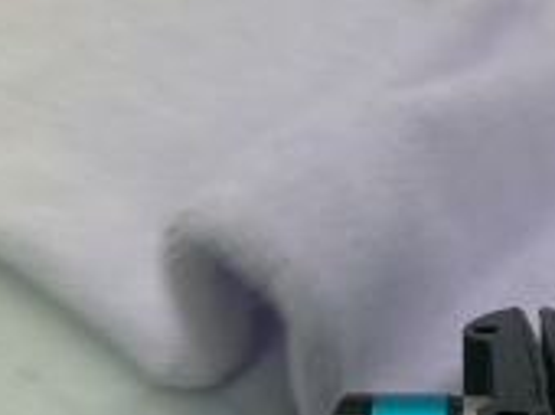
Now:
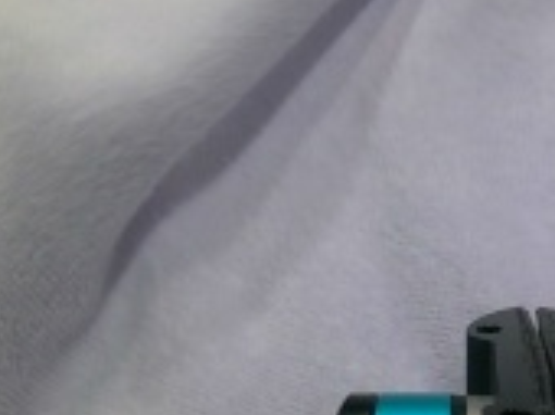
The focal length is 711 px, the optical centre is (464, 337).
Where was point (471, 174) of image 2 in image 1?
out of view
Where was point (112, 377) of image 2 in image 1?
out of view
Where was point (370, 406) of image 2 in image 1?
on the gripper
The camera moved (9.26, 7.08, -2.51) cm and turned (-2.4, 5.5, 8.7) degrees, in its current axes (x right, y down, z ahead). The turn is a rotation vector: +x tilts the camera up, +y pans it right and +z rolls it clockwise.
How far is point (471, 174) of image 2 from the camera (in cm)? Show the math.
Match in image 1: out of view, so can't triangulate
Depth by eye ≈ 15.2 cm
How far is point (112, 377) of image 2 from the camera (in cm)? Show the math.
Match in image 1: out of view, so can't triangulate
Depth by eye ≈ 11.3 cm
